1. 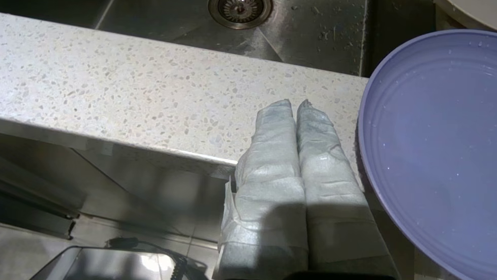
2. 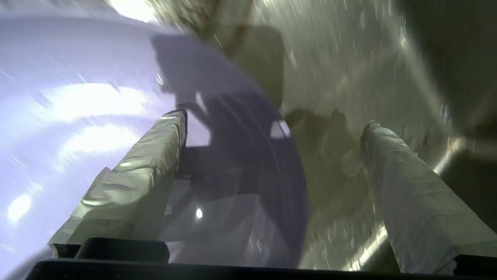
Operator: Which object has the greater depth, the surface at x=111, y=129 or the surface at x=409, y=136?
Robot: the surface at x=409, y=136
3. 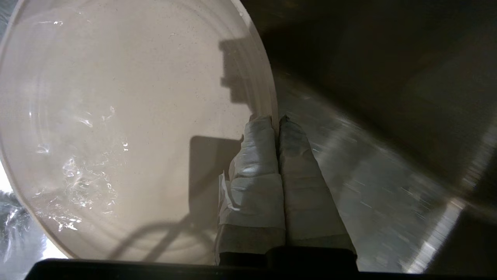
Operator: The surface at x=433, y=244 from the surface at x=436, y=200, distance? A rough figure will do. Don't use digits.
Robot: four centimetres
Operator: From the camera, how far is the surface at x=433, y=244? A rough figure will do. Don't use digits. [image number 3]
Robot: twenty-five centimetres
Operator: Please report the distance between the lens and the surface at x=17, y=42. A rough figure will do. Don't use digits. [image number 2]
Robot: eleven centimetres
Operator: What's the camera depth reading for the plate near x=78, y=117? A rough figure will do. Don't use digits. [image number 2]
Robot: twelve centimetres
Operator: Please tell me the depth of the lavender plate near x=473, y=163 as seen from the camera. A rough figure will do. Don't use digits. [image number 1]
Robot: twenty-three centimetres
